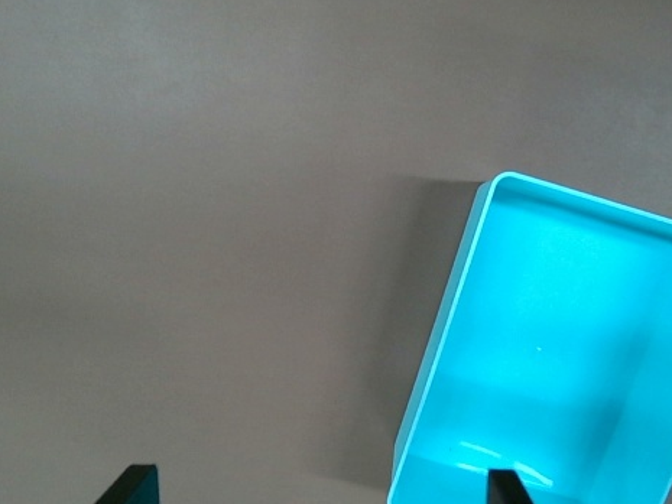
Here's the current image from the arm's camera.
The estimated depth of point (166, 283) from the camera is 0.583 m.
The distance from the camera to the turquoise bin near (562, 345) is 0.564 m.
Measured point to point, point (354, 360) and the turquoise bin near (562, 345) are 0.217 m apart.
